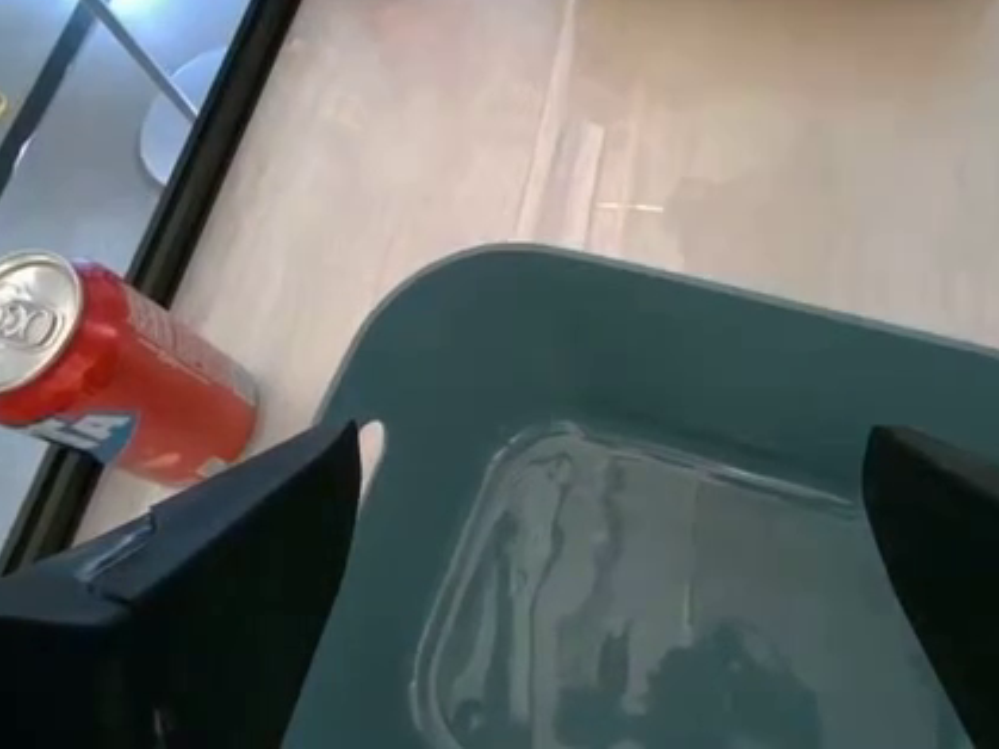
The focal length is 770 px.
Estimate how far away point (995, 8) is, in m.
0.396
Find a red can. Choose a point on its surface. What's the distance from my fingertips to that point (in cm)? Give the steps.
Where the fingertips would meet: at (591, 462), depth ≈ 11.0 cm
Red can: at (75, 363), depth ≈ 26.3 cm
Ahead = object depth − fingertip depth = 26.3 − 11.0 = 15.3 cm
Right of the fingertips ≈ -16.3 cm
Down from the fingertips ≈ -0.6 cm
Straight-line distance = √(ahead² + right² + down²) = √(15.3² + (-16.3)² + (-0.6)²) = 22.4 cm
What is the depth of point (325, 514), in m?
0.094
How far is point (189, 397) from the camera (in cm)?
31.4
